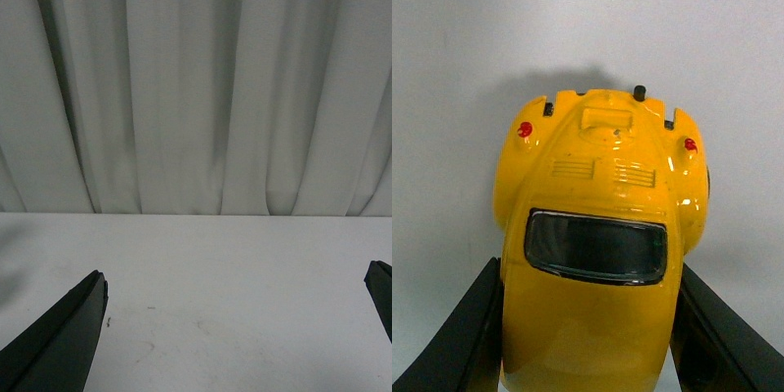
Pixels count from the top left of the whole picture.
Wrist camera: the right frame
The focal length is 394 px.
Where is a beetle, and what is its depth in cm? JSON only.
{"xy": [596, 232], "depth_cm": 7.1}
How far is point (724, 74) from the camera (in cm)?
9.5
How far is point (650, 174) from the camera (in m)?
0.074
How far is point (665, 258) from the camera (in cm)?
7.1
